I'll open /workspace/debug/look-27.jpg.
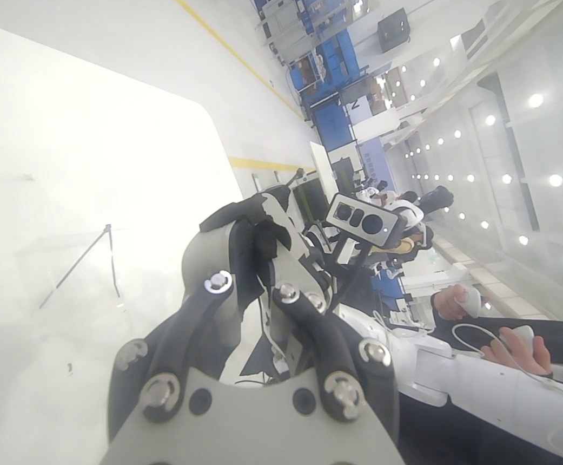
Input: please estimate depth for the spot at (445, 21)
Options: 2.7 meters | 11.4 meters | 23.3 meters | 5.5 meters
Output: 5.5 meters
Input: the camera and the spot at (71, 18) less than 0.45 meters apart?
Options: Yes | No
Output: No
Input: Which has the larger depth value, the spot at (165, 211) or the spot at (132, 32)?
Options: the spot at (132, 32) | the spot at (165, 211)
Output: the spot at (132, 32)
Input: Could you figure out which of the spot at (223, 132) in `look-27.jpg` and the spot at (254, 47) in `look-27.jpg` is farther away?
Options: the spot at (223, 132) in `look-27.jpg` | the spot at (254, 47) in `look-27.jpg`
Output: the spot at (254, 47) in `look-27.jpg`
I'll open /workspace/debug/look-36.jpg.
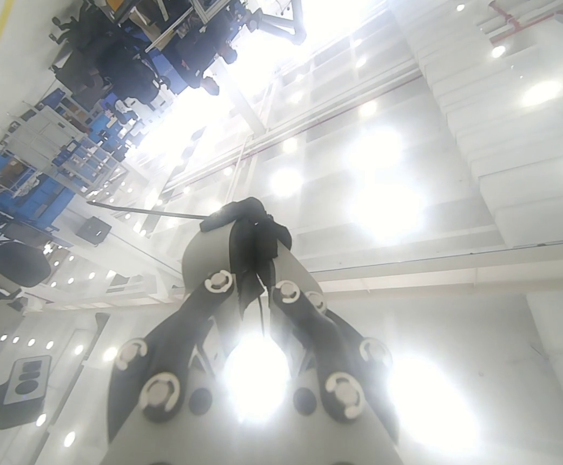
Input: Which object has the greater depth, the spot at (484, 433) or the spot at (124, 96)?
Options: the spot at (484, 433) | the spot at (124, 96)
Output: the spot at (484, 433)
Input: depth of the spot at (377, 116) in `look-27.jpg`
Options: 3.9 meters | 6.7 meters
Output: 6.7 meters
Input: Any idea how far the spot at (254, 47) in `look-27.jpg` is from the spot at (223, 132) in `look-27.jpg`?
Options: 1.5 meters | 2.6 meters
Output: 2.6 meters
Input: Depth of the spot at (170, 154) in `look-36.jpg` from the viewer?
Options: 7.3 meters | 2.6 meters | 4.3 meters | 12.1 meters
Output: 12.1 meters
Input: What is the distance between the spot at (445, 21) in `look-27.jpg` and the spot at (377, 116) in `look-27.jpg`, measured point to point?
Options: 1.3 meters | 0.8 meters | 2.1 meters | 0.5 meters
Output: 2.1 meters
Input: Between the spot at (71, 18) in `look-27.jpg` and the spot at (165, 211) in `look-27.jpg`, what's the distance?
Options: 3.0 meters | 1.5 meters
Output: 1.5 meters
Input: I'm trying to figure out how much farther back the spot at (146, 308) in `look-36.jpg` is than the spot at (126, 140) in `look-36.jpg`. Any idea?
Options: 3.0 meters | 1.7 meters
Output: 3.0 meters
